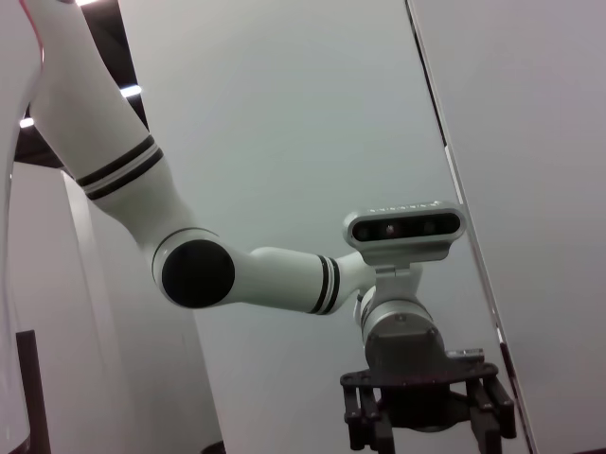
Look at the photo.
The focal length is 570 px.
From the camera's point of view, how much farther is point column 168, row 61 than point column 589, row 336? 144 millimeters
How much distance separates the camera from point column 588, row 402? 650 millimeters
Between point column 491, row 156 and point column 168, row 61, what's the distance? 456 millimeters
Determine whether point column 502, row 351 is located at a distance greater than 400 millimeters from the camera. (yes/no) yes
